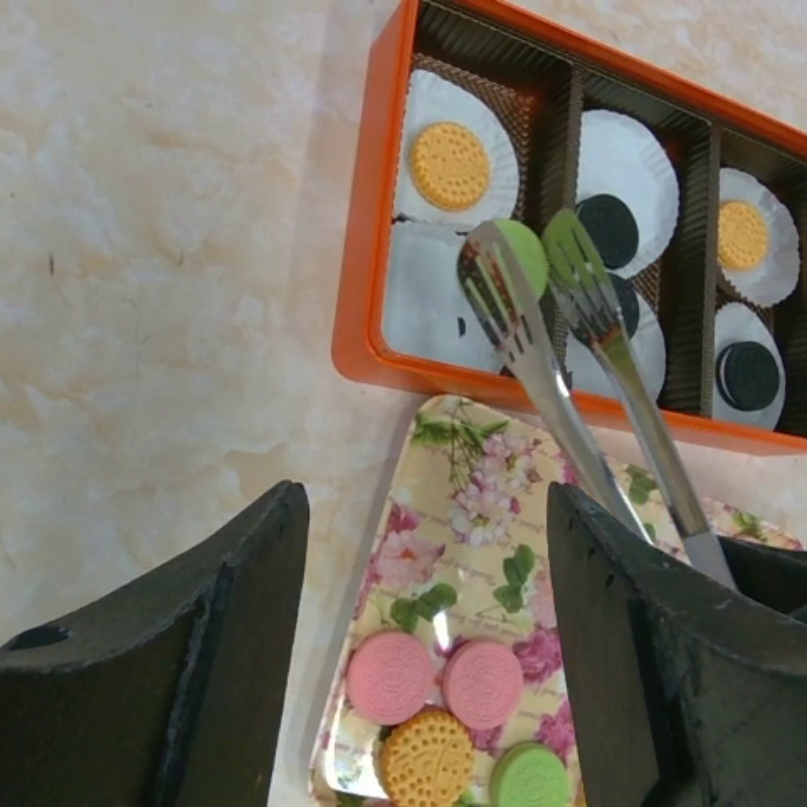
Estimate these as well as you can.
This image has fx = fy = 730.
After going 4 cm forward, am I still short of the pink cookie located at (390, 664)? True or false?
true
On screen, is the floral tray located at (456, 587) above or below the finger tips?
below
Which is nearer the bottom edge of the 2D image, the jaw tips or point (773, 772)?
point (773, 772)
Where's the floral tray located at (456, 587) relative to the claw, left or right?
right
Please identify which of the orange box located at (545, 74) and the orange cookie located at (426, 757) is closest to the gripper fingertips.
the orange cookie
